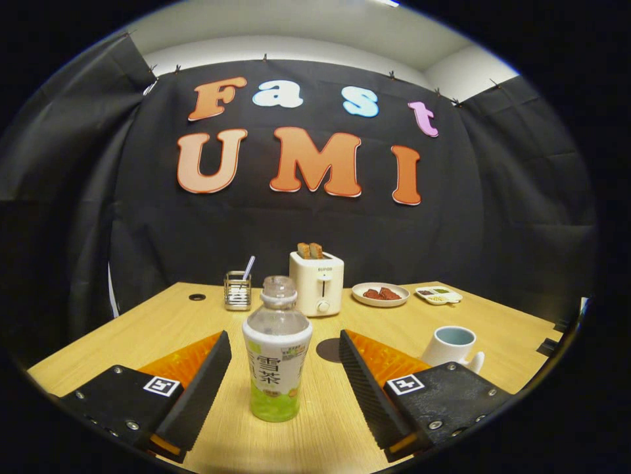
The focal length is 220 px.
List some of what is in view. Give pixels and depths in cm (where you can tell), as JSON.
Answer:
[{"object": "wooden table", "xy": [175, 322], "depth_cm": 34.0}, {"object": "small divided dish", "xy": [438, 295], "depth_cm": 59.0}, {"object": "clear plastic bottle", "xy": [277, 356]}, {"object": "dark round coaster", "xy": [330, 350]}, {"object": "white cup", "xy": [451, 346], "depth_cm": 19.4}, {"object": "glass holder", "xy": [237, 291]}]

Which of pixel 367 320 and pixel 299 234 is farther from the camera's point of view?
pixel 299 234

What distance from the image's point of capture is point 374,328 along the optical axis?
415 millimetres

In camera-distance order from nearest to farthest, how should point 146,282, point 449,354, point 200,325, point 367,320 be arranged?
1. point 449,354
2. point 200,325
3. point 367,320
4. point 146,282

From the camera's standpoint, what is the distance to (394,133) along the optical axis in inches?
32.00

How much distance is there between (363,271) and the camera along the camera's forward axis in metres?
0.779

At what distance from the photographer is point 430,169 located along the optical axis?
33.39 inches

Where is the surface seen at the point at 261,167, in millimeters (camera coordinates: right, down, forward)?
(-183, -281, 703)

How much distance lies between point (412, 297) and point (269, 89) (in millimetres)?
1084

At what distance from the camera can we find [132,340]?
0.759 feet

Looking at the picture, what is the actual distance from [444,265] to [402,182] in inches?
18.53

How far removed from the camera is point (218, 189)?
687 mm

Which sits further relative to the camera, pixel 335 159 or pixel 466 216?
pixel 466 216

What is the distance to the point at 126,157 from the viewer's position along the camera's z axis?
0.599 meters

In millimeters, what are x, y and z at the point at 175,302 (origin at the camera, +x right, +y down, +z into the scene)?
(-350, 190, 437)

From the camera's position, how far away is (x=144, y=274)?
2.053 ft

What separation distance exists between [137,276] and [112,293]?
0.553ft

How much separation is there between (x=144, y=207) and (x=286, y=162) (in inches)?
22.93
